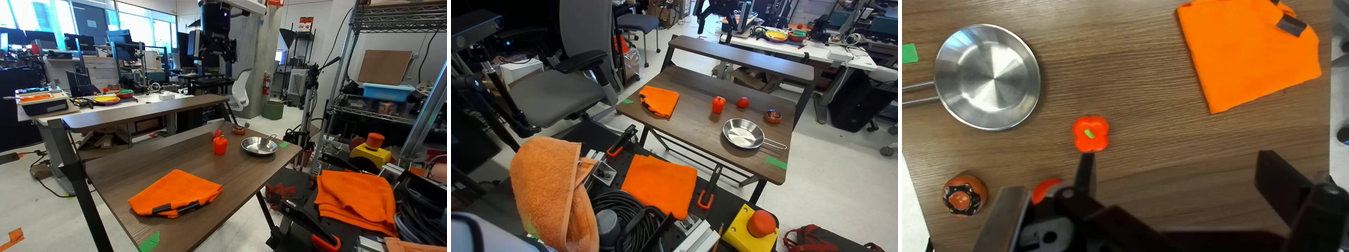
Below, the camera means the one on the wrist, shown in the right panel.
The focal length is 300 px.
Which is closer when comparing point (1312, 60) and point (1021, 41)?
point (1021, 41)

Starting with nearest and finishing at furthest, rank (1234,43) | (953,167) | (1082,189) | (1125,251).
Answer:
(1125,251)
(1082,189)
(1234,43)
(953,167)

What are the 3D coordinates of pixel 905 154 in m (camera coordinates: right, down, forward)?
(-0.315, 0.041, 0.421)

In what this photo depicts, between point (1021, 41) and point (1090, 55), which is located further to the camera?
point (1090, 55)

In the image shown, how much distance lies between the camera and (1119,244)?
81 millimetres

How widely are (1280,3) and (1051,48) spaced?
0.308 metres

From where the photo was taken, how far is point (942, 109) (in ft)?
1.349

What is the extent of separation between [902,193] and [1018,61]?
0.987 meters

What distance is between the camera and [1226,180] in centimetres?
46.0

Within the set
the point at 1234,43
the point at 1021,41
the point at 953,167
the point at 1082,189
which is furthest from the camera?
the point at 953,167

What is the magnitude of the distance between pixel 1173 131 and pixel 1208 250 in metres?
0.359

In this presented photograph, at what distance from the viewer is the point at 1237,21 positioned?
39.4cm

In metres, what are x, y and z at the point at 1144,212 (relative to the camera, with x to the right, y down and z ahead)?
(0.030, 0.137, 0.466)

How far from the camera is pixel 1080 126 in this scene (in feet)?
1.244

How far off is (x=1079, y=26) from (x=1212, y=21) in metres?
0.176

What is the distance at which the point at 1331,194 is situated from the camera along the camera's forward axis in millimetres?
112

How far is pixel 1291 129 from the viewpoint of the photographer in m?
0.446

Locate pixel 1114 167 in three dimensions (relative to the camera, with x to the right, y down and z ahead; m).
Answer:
(-0.017, 0.064, 0.447)

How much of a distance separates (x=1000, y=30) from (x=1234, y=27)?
0.303 m

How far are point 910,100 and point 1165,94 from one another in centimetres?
34.7

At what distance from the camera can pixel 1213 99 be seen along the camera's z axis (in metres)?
0.419

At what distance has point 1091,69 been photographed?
41.2 centimetres

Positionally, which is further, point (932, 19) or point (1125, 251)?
point (932, 19)
